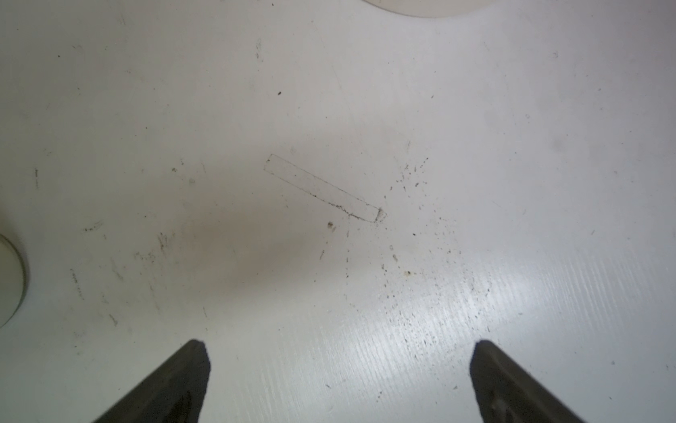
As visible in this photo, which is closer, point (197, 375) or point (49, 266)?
point (197, 375)

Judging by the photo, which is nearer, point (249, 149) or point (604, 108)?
point (249, 149)

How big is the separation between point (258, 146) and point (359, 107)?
0.245ft

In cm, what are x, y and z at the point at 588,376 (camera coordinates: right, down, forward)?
(18.3, 11.3, 19.9)

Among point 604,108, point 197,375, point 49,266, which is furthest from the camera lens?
point 604,108

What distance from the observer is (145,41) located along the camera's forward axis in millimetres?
177

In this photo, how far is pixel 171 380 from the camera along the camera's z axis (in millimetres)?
78

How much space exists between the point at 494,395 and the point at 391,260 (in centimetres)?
10.8

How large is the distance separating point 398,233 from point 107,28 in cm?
23.1

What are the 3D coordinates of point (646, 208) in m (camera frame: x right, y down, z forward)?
(0.239, -0.002, 0.206)

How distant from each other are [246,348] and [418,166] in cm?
16.3

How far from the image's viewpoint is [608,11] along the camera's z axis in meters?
0.21

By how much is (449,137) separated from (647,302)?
0.19 metres

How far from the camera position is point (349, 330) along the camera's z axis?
0.606 feet

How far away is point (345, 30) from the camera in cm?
18.9

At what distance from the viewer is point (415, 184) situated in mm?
191

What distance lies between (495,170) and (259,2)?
0.661ft

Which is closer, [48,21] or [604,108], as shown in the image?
[48,21]

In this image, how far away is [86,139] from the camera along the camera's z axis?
0.17m

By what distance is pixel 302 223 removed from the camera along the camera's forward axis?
0.18 m

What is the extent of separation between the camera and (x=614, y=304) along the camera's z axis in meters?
0.20

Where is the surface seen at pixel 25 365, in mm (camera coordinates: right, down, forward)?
(-187, 86, 167)

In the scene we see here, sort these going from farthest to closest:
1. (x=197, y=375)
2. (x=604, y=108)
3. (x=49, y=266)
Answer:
(x=604, y=108), (x=49, y=266), (x=197, y=375)
